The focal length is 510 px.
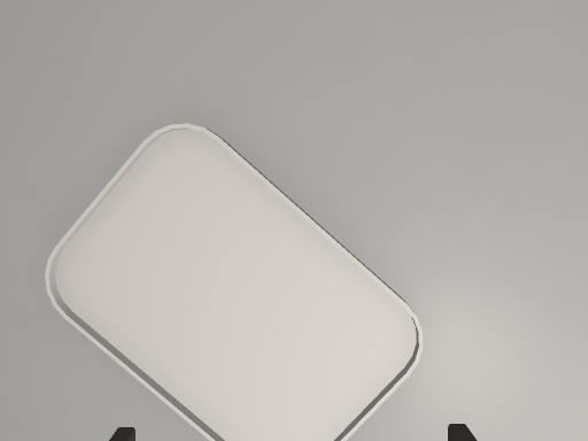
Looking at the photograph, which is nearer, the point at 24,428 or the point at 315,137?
the point at 315,137

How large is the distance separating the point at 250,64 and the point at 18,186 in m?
0.154

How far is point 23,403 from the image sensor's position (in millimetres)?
317

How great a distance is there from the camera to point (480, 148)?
0.954 feet

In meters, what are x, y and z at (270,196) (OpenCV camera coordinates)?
(-0.014, -0.014, 0.294)

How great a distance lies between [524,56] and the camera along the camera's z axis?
11.19 inches

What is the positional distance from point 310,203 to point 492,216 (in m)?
0.105

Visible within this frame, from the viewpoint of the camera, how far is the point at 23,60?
292 millimetres

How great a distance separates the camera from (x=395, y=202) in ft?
0.970

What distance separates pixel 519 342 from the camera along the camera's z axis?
11.94 inches

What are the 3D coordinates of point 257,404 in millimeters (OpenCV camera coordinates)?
(-22, 112, 309)

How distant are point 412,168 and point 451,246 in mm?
51

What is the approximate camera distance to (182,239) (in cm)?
29.9

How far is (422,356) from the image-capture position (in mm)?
306

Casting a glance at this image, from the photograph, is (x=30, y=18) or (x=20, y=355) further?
(x=20, y=355)
